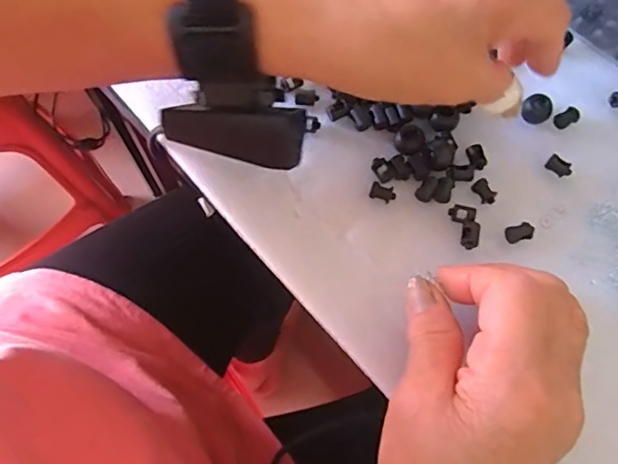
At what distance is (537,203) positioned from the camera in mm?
299

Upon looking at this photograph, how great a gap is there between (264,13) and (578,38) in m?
0.235

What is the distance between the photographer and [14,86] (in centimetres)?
25.5

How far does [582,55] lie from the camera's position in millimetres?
340

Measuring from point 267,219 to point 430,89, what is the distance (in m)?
0.115

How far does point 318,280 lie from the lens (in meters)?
0.288

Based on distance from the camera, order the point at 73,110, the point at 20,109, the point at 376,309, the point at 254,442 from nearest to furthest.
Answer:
the point at 376,309
the point at 254,442
the point at 20,109
the point at 73,110

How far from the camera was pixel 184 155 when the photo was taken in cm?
31.3

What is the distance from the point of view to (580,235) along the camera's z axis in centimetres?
29.1

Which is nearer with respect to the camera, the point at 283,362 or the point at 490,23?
the point at 490,23

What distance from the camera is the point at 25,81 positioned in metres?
0.251

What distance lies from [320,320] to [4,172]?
106.6 centimetres

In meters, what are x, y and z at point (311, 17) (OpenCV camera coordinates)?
(0.001, -0.089, 0.220)

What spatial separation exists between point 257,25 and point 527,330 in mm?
162

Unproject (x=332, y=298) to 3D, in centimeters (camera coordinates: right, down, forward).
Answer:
(1.2, 3.5, 28.3)

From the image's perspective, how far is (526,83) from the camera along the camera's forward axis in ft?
1.049

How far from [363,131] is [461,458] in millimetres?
192

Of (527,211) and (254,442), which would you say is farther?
(254,442)

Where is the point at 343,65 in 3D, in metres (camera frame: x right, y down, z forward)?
(0.015, -0.072, 0.231)

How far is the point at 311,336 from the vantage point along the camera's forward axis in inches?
38.05

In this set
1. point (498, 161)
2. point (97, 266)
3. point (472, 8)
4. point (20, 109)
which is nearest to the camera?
point (472, 8)

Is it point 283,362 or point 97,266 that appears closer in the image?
point 97,266

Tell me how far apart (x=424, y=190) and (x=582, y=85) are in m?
0.129
